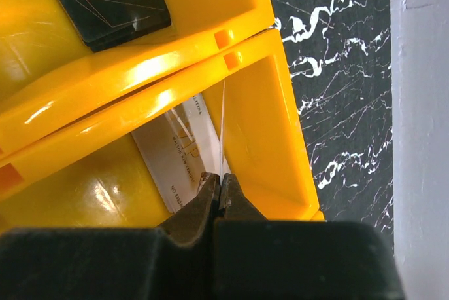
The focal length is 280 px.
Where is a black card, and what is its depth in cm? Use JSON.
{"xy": [117, 13], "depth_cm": 15.6}
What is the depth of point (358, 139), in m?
0.371
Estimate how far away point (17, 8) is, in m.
0.131
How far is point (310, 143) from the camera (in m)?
0.303
